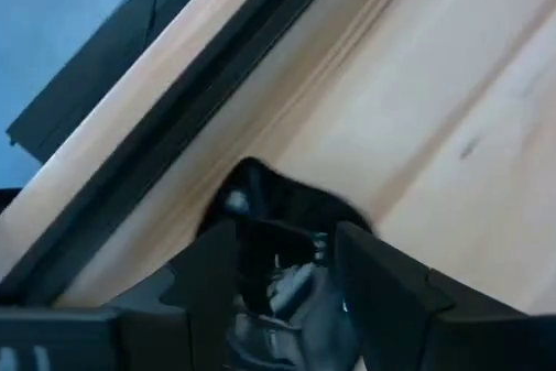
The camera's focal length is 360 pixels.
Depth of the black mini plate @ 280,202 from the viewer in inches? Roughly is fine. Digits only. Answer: 6
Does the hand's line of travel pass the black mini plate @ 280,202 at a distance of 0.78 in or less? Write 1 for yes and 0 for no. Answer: 1
